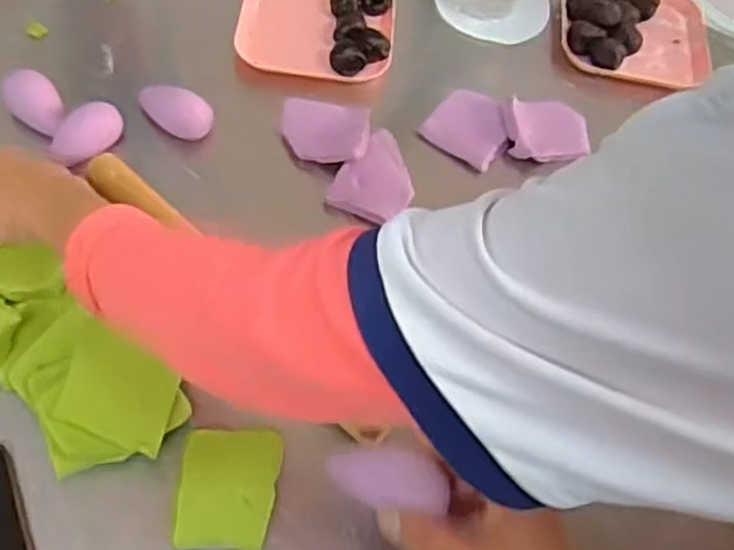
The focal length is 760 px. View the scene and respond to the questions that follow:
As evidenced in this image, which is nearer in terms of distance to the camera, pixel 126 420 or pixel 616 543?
pixel 126 420

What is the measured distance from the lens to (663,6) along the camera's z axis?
0.808 metres

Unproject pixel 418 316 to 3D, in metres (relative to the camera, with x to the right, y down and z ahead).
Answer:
(0.018, 0.014, 0.267)

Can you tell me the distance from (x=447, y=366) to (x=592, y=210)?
0.075m

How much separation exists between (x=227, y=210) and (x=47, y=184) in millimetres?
151

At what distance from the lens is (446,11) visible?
30.74 inches

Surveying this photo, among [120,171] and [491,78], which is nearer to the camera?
[120,171]

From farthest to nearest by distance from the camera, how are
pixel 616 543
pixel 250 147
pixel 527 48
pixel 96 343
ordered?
pixel 527 48 > pixel 250 147 > pixel 616 543 > pixel 96 343

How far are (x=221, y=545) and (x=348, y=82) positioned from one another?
1.344 ft

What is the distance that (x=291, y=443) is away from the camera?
0.524 m

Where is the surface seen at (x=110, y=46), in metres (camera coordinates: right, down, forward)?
(-0.242, -0.215, 0.691)

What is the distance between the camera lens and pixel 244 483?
0.483 m

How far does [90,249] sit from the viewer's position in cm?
41.5

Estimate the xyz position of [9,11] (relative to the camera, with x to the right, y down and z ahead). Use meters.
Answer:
(-0.343, -0.252, 0.694)

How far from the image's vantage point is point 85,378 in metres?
0.471

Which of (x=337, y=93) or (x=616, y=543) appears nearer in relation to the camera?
(x=616, y=543)

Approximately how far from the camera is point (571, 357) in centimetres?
24.3

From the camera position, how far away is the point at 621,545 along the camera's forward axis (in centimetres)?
56.7

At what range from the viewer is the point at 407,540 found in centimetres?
42.0

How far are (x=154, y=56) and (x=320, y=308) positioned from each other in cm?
48.2

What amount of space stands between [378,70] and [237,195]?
191 millimetres

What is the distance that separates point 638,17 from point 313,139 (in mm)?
381

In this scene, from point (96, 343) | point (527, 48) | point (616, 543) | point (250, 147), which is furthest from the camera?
point (527, 48)
